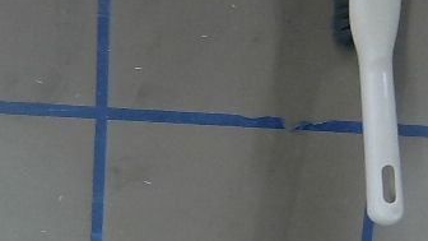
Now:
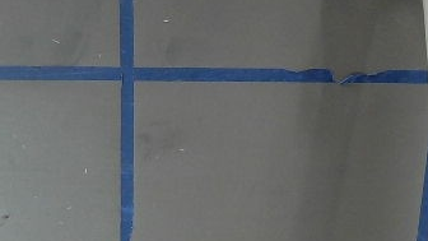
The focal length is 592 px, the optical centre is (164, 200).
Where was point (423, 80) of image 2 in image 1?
[361, 131]
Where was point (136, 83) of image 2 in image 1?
[110, 121]
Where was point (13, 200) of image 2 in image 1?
out of view
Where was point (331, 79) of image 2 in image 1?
[282, 126]
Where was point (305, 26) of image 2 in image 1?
[260, 78]
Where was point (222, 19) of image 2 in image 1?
[187, 69]
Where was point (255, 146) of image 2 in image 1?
[214, 182]
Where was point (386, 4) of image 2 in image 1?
[331, 63]
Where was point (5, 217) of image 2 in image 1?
out of view
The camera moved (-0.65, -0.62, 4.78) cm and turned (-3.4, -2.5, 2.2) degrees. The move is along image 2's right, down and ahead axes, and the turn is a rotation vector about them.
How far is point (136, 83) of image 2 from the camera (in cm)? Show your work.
In image 1: (110, 121)
Lens distortion: small
Corrected for the turn = (110, 121) rotated by (3.4, 2.5, -2.2) degrees = (132, 87)
Shift in x = 132 - 136 = -4 px, too small to triangulate
Depth ≈ 43.5 cm
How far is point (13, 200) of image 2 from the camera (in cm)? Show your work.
In image 1: out of view, so can't triangulate
Depth ≈ 45.3 cm
